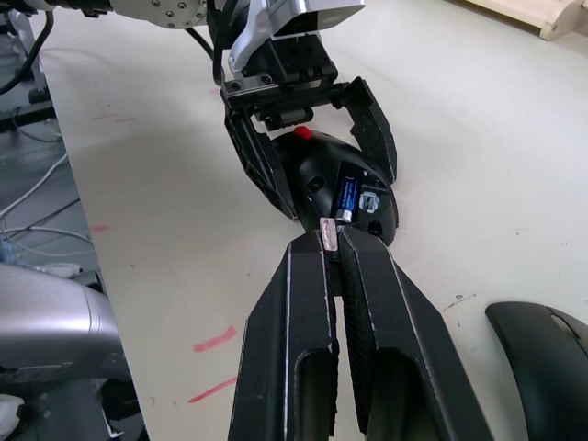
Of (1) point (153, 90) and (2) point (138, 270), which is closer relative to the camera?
(2) point (138, 270)

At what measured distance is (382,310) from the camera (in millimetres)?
64

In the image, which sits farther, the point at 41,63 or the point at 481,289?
the point at 41,63

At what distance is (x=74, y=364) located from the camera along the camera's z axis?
1.225ft

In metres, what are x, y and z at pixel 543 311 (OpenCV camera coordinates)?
(0.132, 0.051, 0.191)

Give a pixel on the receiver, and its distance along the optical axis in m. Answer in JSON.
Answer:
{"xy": [325, 231], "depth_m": 0.099}

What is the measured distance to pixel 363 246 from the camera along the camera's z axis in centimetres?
8.1

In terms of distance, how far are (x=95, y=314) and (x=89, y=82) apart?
0.242 metres

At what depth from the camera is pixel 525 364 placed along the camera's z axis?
166mm

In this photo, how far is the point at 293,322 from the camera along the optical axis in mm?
63

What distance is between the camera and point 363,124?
10.02 inches

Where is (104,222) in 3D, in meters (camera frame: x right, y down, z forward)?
(-0.113, 0.004, 0.215)

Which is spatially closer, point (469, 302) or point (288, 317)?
point (288, 317)

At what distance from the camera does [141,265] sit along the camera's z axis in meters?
0.197

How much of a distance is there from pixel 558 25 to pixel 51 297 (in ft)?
2.376

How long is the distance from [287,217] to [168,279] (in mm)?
74

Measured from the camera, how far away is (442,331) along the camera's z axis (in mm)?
64

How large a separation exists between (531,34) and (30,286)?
0.719m
